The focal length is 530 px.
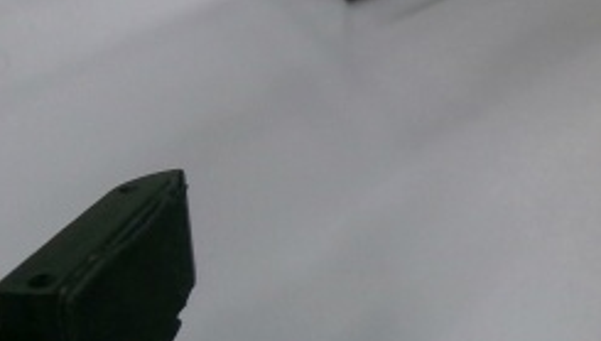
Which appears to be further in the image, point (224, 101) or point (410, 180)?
point (224, 101)

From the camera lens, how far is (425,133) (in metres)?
0.221

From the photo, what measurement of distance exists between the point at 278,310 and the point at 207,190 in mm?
56

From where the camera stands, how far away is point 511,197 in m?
0.202

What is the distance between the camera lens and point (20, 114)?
0.766 ft

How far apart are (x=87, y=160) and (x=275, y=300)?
95mm

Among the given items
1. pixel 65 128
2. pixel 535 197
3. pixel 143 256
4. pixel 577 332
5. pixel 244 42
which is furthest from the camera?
pixel 244 42

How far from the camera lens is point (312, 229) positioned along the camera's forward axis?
19.7 centimetres

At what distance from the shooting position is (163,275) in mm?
85

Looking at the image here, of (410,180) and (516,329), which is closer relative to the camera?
(516,329)

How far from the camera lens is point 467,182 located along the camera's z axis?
20.6 centimetres

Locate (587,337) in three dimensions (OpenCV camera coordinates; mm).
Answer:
(96, 56, 168)

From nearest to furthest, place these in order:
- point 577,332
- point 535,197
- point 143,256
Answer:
1. point 143,256
2. point 577,332
3. point 535,197

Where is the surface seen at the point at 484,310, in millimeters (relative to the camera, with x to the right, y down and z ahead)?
(63, 48, 176)

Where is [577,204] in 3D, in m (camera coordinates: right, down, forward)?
(0.109, 0.014, 0.198)

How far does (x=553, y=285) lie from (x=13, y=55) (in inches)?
9.76

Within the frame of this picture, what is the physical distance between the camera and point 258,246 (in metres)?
0.193

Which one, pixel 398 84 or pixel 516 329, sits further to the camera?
pixel 398 84

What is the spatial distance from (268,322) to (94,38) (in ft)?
0.538

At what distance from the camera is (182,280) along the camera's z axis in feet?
0.303

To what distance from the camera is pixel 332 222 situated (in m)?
0.198

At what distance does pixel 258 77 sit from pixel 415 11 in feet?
0.302

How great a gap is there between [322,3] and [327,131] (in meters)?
0.086
